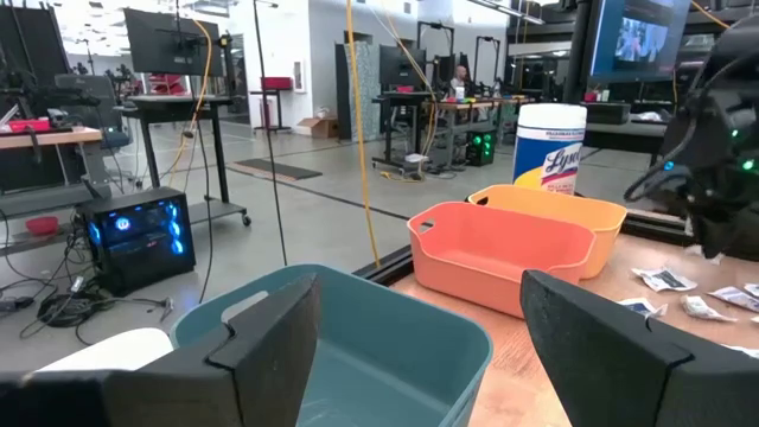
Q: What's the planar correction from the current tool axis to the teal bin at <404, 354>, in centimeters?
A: right 0.8, down 15.9
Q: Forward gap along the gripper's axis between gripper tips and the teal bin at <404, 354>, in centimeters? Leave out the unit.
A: 16.3
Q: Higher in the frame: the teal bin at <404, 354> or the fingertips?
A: the fingertips
